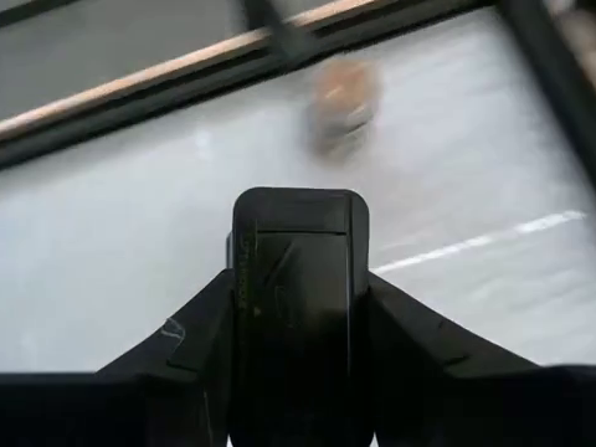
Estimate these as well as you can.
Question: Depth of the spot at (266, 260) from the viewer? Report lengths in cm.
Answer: 9.1 cm

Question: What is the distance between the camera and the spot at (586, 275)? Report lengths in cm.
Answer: 23.0 cm

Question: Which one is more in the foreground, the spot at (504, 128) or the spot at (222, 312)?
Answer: The spot at (222, 312)

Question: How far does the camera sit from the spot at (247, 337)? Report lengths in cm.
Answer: 8.7 cm

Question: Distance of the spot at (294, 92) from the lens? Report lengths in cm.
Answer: 26.9 cm

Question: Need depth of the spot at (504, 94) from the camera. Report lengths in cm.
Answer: 25.7 cm

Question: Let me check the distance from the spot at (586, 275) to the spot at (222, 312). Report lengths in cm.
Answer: 22.7 cm

